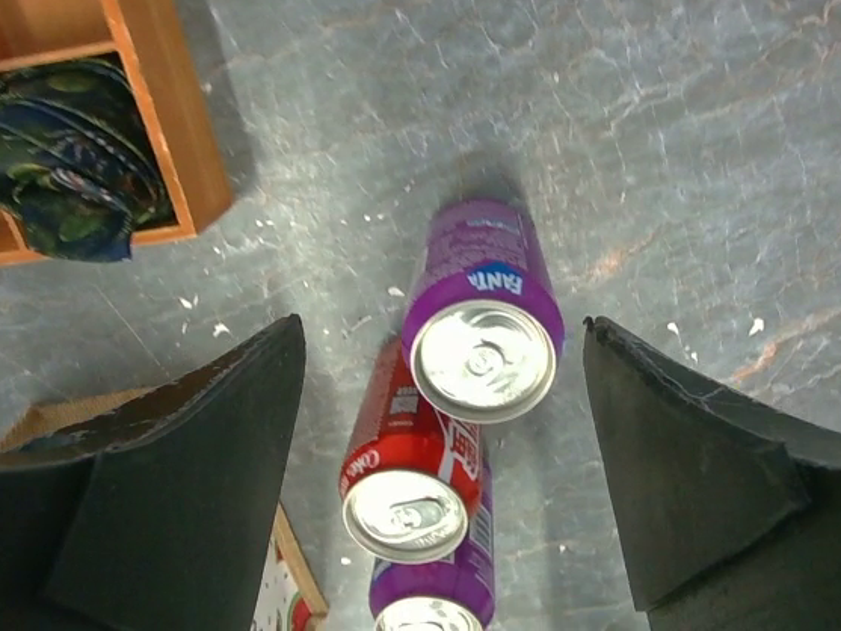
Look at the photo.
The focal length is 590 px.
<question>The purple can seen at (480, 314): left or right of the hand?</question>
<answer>right</answer>
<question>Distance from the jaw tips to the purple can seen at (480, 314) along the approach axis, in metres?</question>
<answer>0.041</answer>
